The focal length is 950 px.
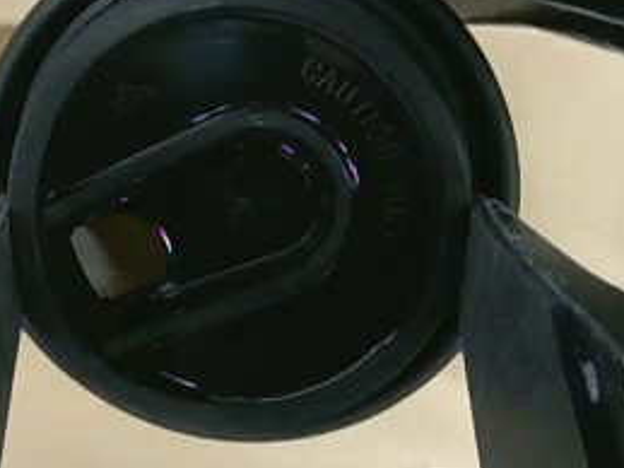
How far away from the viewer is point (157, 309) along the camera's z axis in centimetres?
14.5

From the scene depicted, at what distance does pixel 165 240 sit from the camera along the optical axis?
0.15 m

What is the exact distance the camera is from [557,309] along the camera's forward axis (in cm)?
10.2

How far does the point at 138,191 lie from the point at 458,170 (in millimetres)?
47

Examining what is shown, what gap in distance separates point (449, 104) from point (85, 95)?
53 millimetres

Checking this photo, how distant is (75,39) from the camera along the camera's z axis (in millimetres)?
132

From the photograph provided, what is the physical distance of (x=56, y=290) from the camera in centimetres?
14.1

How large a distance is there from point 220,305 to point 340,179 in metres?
0.03

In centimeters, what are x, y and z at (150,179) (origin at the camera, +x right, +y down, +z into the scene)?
(-2.4, -0.8, 13.9)

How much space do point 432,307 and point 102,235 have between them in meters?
0.05

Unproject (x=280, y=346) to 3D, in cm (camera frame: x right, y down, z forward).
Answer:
(-0.5, 1.7, 15.0)

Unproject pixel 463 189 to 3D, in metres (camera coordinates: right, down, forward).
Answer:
(0.022, -0.007, 0.140)

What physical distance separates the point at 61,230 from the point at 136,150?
0.02 m

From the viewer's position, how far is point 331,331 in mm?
149

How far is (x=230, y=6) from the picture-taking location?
131mm

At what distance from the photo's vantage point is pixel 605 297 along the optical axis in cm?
10.5

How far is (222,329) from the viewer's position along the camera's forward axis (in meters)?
0.15
